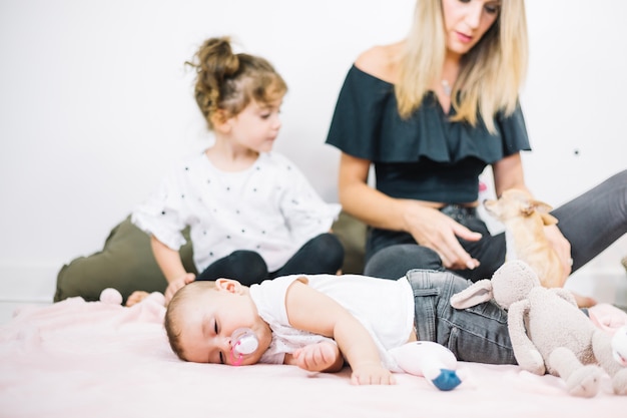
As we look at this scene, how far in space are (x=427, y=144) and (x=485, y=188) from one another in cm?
52

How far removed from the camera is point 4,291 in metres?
2.23

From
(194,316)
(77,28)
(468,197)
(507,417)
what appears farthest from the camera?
(77,28)

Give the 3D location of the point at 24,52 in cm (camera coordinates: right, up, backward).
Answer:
(-94, 51, -222)

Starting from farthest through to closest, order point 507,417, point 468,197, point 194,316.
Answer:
point 468,197 → point 194,316 → point 507,417

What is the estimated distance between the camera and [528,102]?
2219 mm

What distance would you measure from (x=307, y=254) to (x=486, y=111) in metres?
0.57

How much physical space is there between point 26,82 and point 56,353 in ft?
4.36

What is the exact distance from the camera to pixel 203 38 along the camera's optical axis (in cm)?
218

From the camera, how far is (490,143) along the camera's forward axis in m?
1.71

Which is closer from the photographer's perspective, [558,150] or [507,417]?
[507,417]

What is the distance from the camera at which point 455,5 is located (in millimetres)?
1632

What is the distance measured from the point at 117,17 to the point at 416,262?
1374 mm

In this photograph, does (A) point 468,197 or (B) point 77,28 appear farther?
(B) point 77,28

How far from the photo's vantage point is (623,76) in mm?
2201

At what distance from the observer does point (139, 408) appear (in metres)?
0.88

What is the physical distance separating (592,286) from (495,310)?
126cm

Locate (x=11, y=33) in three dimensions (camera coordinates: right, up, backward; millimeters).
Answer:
(-986, 572, -2213)

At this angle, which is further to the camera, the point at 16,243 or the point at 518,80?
the point at 16,243

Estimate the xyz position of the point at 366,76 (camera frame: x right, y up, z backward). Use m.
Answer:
(0.13, 0.33, -1.72)

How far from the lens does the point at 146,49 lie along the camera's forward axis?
2.20 m

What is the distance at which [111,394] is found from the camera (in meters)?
0.94

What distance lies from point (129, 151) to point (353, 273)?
33.2 inches
